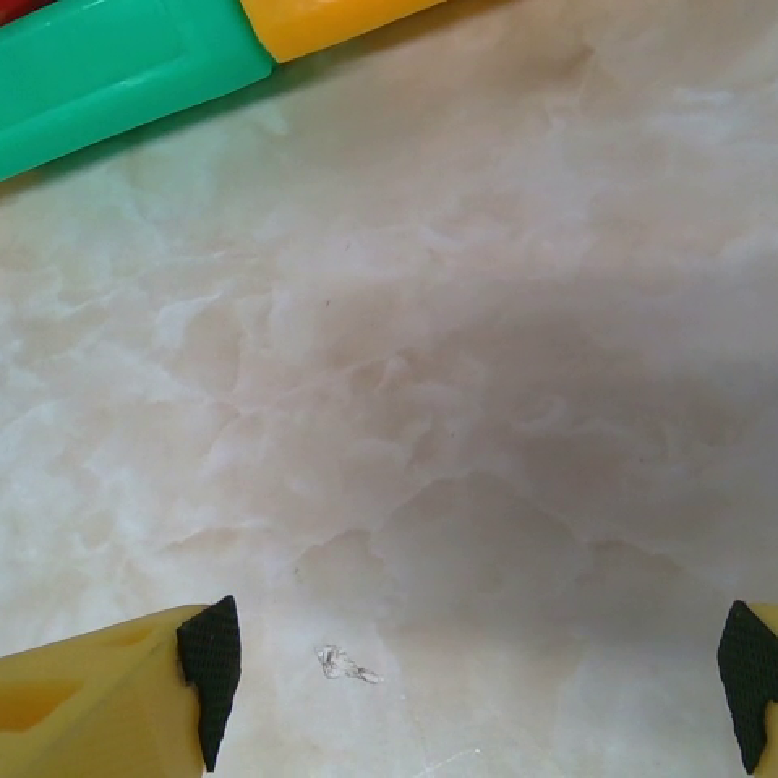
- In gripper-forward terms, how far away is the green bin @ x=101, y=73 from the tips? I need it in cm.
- approx. 10.0cm
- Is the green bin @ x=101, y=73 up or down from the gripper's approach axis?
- up
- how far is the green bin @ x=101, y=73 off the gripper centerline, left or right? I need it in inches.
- left 3.5in
